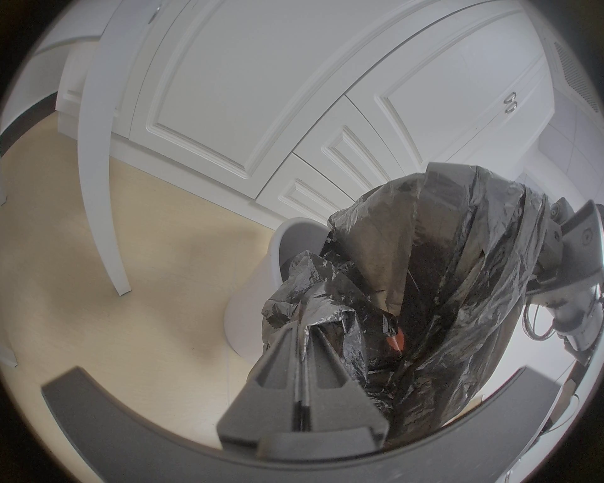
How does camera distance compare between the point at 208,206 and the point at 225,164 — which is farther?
the point at 208,206

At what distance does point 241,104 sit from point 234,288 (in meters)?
0.415

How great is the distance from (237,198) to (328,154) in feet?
0.933

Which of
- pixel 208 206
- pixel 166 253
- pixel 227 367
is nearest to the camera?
pixel 227 367

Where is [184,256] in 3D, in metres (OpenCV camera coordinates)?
(-0.261, 0.032, 0.315)

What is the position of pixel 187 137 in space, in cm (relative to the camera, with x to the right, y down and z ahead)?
(-26.8, -24.8, 29.4)

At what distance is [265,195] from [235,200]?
9.5 centimetres

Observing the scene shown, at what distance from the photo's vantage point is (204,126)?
0.288 metres

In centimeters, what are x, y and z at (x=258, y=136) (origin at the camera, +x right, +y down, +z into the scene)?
(-9.9, -24.5, 33.2)

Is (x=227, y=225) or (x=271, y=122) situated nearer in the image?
(x=271, y=122)

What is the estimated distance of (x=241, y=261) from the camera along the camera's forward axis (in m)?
0.418

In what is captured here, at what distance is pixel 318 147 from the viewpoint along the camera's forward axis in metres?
0.370

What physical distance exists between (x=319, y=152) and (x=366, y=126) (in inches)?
5.45

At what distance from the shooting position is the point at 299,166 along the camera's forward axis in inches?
15.93

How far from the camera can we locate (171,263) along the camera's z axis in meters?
0.286

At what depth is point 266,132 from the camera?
0.327m

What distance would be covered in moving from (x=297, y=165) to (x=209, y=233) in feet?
0.958

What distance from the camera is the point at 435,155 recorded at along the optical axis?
15.52 inches

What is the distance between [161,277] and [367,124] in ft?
1.878

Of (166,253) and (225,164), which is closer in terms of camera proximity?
(166,253)

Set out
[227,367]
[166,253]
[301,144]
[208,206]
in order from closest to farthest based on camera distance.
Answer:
[227,367] < [166,253] < [301,144] < [208,206]

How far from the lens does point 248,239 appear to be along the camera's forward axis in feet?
1.568

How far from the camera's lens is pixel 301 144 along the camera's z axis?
1.182 feet
